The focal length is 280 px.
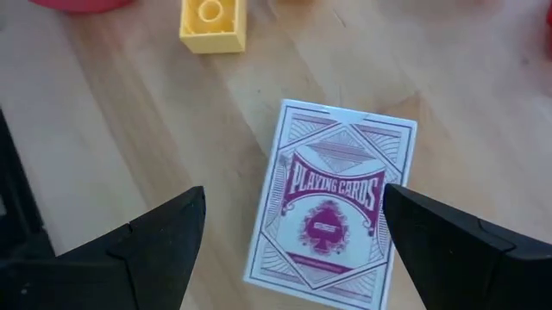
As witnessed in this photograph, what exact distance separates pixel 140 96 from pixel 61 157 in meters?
0.06

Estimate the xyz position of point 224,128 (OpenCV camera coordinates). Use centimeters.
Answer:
(-2.9, -1.4, 16.3)

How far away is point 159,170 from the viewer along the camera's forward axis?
0.17 metres

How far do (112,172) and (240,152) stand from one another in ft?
0.26

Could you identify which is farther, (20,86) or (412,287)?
(20,86)

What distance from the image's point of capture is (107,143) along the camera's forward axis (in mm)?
173

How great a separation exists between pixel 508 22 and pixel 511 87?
0.04 meters

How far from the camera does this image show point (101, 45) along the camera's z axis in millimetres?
183

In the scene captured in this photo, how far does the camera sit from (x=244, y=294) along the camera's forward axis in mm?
149

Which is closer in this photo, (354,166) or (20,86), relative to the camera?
(354,166)

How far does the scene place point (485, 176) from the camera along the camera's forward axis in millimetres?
140

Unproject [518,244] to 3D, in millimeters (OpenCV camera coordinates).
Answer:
(54, 20, 62)

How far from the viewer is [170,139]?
16.7 centimetres

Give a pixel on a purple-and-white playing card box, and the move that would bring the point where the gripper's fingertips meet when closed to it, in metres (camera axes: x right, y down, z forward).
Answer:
(332, 202), offset (0.017, 0.005, 0.023)

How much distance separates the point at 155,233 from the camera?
68 millimetres

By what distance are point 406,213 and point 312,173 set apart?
2.02 inches

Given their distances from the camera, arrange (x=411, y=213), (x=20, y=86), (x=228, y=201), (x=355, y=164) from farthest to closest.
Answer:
1. (x=20, y=86)
2. (x=228, y=201)
3. (x=355, y=164)
4. (x=411, y=213)

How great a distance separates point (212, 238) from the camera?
0.16m
